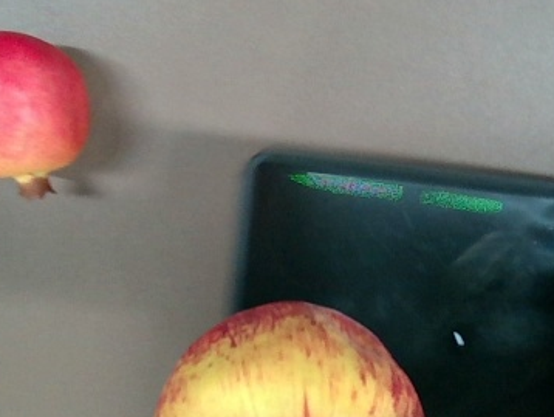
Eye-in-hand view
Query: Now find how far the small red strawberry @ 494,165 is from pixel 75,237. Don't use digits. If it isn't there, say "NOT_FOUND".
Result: NOT_FOUND
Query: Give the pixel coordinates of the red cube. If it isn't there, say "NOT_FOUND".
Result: NOT_FOUND
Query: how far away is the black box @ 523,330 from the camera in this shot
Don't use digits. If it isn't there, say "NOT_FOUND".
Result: Forty-one centimetres.
